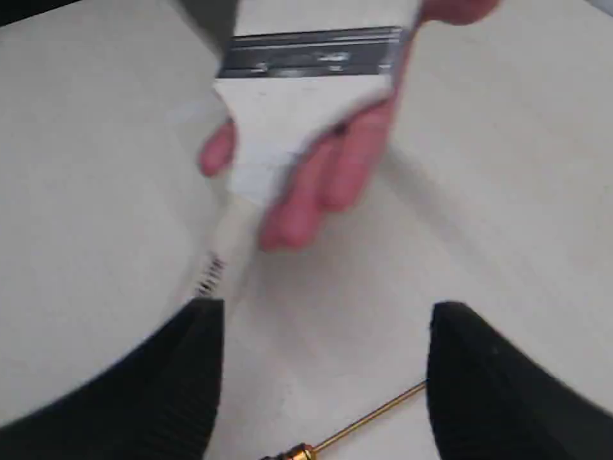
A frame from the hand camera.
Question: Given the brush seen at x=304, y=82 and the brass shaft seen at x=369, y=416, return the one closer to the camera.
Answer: the brush

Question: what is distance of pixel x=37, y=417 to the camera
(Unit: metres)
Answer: 0.072 m

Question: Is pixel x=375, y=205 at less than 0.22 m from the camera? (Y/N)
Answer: N

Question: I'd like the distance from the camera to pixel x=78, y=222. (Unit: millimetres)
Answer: 375 mm

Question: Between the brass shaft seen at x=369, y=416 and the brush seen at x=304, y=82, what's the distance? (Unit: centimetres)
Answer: 17.2 cm

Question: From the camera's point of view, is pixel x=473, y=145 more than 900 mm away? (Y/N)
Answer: N

